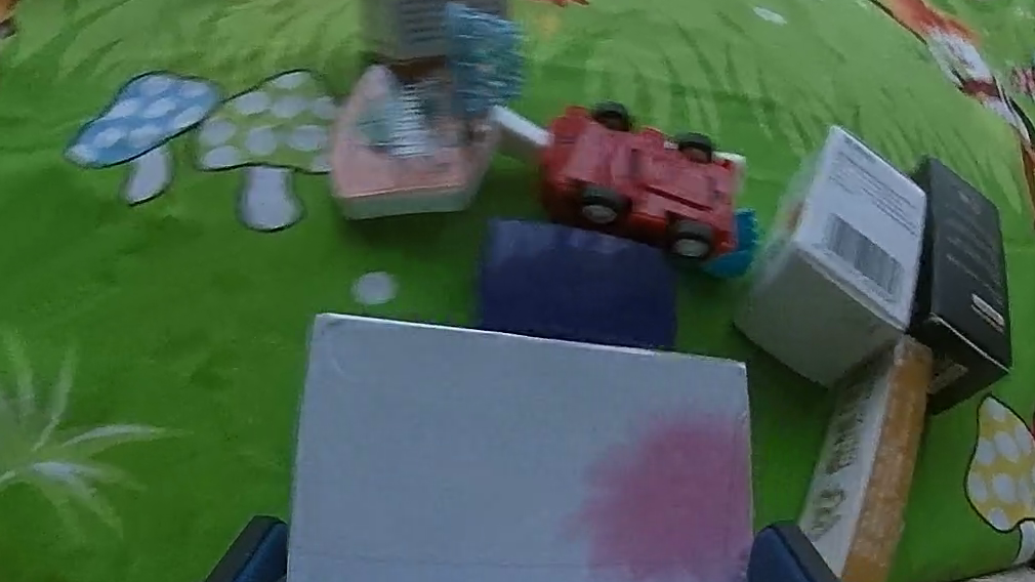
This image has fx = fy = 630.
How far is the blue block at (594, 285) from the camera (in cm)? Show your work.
Physical span ≈ 4.9 cm
Endpoints: (480, 272), (674, 295)
Apparent span = √((674 - 480)² + (295 - 272)²) = 195 px
Depth = focal length · physical span / apparent span = 630 · 4.9 / 195 = 15.8 cm
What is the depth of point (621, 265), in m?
0.154
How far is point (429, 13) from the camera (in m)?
0.174
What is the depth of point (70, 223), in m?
0.147
